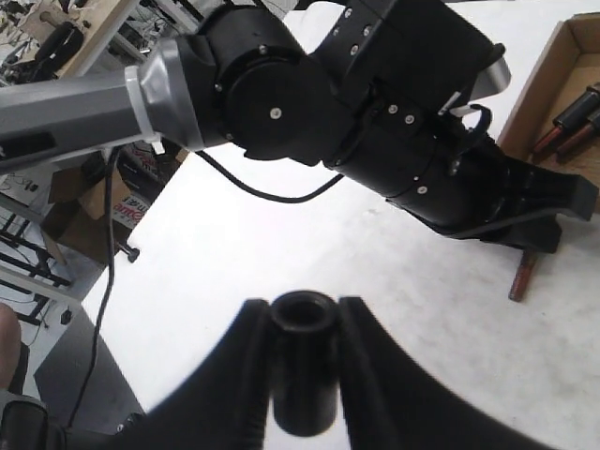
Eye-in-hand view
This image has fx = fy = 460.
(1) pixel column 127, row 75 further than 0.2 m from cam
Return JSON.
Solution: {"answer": true}
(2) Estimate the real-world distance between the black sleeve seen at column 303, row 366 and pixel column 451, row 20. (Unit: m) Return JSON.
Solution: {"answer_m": 0.202}
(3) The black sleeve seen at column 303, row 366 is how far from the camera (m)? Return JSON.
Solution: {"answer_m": 0.108}
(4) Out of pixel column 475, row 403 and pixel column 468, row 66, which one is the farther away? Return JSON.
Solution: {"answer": "pixel column 475, row 403"}
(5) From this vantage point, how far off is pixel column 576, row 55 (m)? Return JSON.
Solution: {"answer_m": 0.411}
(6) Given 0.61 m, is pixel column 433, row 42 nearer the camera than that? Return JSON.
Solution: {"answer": true}
